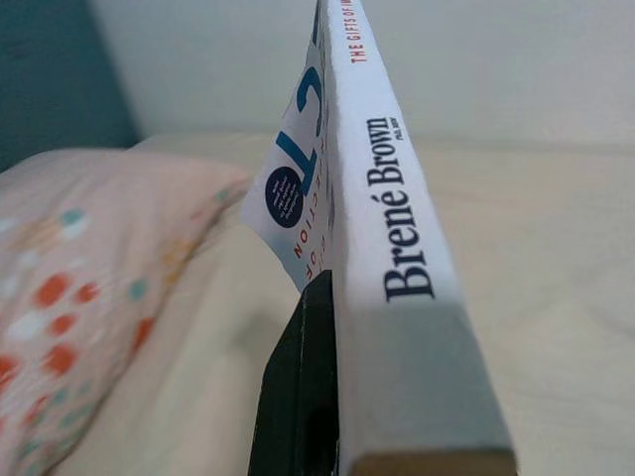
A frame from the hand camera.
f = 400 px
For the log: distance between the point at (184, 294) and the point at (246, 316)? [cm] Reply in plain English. The point at (184, 294) and the point at (246, 316) sit about 10.0 centimeters from each other.
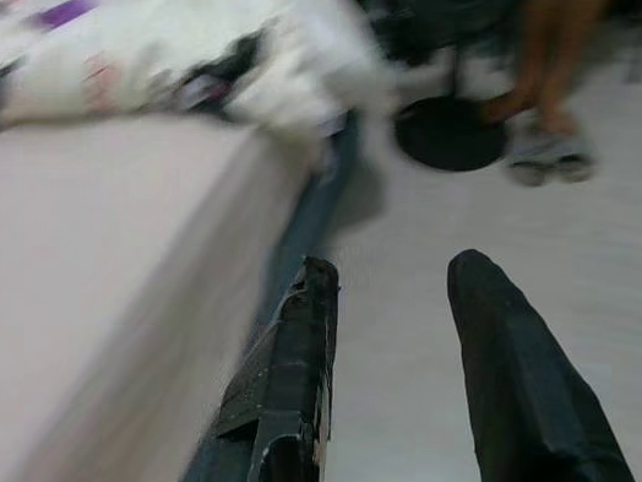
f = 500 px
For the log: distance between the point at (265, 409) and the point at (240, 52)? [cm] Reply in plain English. The point at (265, 409) and the point at (240, 52) sit about 69.3 centimeters from each other.
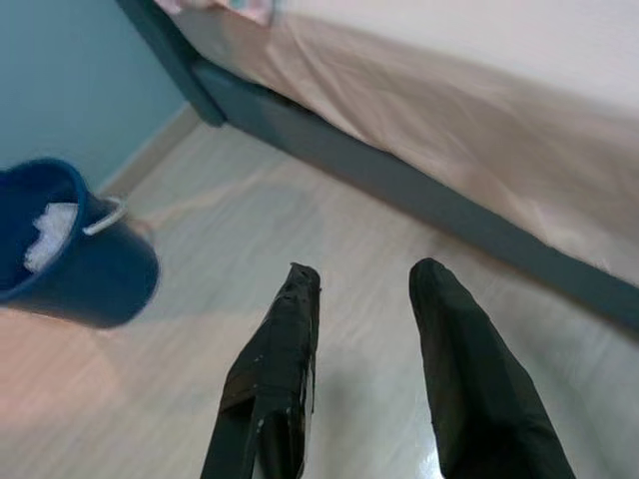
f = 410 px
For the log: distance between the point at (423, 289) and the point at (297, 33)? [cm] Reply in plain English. The point at (423, 289) and the point at (297, 33) sit about 56.4 centimeters from each other.
